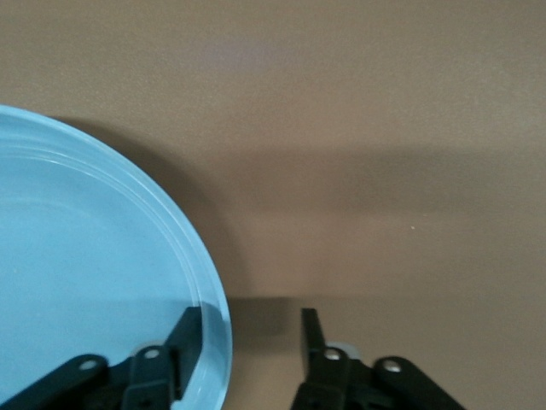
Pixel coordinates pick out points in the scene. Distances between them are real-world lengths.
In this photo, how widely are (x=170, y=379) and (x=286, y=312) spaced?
7.8 cm

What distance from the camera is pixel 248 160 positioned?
15.3 cm

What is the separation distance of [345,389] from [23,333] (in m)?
0.165

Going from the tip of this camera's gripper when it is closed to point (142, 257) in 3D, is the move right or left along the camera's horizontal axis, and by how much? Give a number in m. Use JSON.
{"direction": "left", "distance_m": 0.053}

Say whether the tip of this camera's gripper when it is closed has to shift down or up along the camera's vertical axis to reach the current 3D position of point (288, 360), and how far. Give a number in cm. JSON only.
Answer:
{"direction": "down", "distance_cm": 2.2}

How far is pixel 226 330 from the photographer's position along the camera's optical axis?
0.147 m

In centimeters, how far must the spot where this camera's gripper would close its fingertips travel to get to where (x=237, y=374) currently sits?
3.5

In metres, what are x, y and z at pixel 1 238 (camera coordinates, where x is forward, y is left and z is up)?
(0.156, 0.131, -0.015)

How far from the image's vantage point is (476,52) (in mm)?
145

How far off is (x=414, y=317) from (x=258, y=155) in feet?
0.380

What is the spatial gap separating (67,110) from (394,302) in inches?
7.17

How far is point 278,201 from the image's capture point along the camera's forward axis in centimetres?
15.8

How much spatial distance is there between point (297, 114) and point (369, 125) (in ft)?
0.110

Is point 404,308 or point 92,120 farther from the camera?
point 404,308

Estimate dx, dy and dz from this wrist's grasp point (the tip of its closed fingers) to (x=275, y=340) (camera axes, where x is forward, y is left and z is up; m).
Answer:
(0.009, -0.011, -0.011)

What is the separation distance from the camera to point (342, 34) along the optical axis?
0.143m

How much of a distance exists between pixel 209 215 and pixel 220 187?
0.58 inches

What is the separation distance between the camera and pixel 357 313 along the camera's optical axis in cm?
17.0

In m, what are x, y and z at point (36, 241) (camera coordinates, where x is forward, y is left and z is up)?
(0.157, 0.115, -0.017)

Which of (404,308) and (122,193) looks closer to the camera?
(122,193)

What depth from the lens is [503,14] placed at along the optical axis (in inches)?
5.60

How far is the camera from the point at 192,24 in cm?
14.1

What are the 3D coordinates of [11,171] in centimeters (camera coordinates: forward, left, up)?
(14.7, 11.9, 1.6)

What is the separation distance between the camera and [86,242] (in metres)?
0.157
